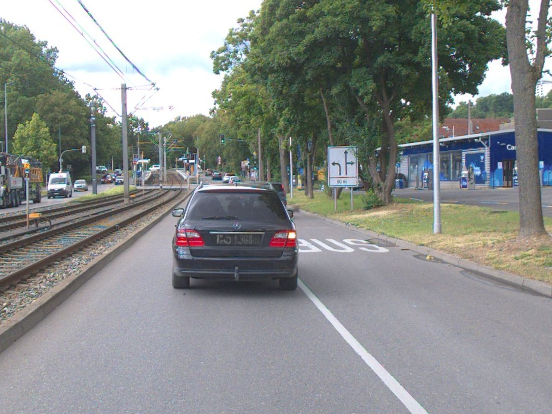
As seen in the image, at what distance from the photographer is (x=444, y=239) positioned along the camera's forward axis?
18215 millimetres

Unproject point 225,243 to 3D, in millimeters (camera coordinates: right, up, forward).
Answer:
(-659, -455, 10265)

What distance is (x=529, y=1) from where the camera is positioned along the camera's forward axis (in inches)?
609

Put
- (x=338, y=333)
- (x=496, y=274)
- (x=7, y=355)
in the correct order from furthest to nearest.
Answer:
(x=496, y=274) > (x=338, y=333) > (x=7, y=355)

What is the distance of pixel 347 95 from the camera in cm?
3165

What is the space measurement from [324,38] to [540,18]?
44.9 ft

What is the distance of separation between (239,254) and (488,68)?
2564 cm

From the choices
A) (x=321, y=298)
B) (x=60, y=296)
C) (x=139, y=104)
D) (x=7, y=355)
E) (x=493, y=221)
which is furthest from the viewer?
(x=139, y=104)

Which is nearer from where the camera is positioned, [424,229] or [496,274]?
[496,274]

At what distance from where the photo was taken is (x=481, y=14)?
3070 cm

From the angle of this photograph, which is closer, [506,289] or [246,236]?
[246,236]

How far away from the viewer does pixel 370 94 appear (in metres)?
29.2

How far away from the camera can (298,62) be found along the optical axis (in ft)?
96.3

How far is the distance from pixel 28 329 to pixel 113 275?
495 centimetres

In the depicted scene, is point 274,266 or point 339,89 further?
point 339,89

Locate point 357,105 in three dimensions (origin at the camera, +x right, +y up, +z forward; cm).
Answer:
(345, 411, 3400)

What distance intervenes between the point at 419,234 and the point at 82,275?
10.7 m

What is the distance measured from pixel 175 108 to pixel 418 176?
31.7 metres

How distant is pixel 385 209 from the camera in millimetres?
30646

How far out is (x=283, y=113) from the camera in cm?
4473

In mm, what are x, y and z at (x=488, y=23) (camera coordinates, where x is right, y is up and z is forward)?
(7997, 6584, 30184)

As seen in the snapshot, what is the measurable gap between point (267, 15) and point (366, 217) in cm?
859

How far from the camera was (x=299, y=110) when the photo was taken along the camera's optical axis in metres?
43.4
